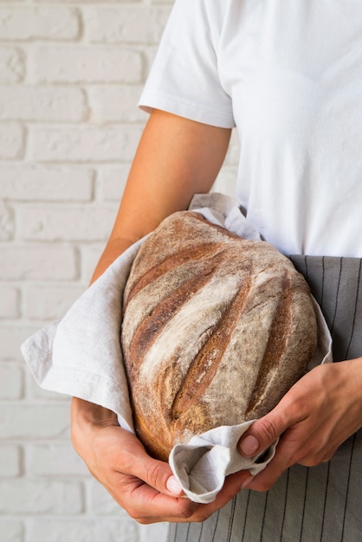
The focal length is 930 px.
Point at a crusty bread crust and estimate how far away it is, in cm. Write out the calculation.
Pixel: (210, 331)
Opposite edges: (166, 459), (235, 235)
Span in the image = sqrt((235 - 166)^2 + (459 - 235)^2) = 234 px
Real span: about 25.0 cm
Distance from the camera = focal length * real span / span in the image = 930 * 25.0 / 234 = 99.4 cm
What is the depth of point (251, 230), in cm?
117.3
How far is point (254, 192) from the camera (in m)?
1.189
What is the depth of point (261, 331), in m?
0.971
